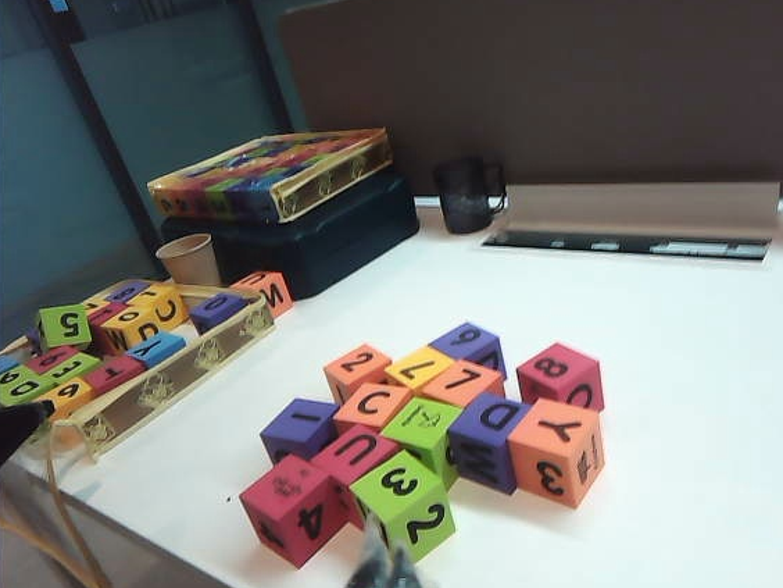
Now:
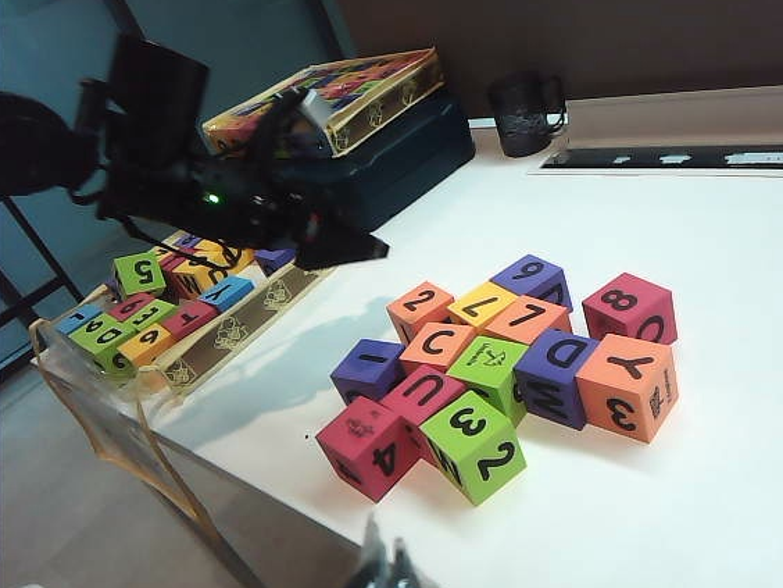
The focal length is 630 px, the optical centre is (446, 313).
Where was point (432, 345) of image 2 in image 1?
[367, 405]
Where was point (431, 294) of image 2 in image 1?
[369, 356]
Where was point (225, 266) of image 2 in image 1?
[157, 322]
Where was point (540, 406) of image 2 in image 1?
[472, 470]
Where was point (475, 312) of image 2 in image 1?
[412, 374]
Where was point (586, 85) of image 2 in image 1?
[526, 173]
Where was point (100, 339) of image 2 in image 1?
[14, 392]
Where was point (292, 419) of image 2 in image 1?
[214, 479]
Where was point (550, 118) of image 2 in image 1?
[491, 201]
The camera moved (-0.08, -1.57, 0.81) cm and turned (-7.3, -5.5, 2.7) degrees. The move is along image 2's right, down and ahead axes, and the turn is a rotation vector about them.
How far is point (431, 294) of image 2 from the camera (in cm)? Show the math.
Same point in image 1: (369, 356)
Lens distortion: small
Corrected for the turn = (369, 356) rotated by (7.3, 5.5, -2.7) degrees = (430, 278)
Shift in y = 278 - 294 = -16 px
Pixels from centre = 278 - 313 = -35 px
Depth = (focal length × move down - pixels from centre × move ahead) / shift = (630 × (-1.57) - (-35) × 0.81) / (-16) = (-989.1 - (-28.35)) / (-16) = -960.75 / (-16) = 60.0 cm
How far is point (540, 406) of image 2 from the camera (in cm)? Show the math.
Same point in image 1: (472, 470)
Lens distortion: small
Corrected for the turn = (472, 470) rotated by (7.3, 5.5, -2.7) degrees = (537, 385)
Shift in y = 385 - 406 = -21 px
Pixels from centre = 385 - 313 = 72 px
Depth = (focal length × move down - pixels from centre × move ahead) / shift = (630 × (-1.57) - 72 × 0.81) / (-21) = (-989.1 - 58.32) / (-21) = -1047.42 / (-21) = 49.9 cm
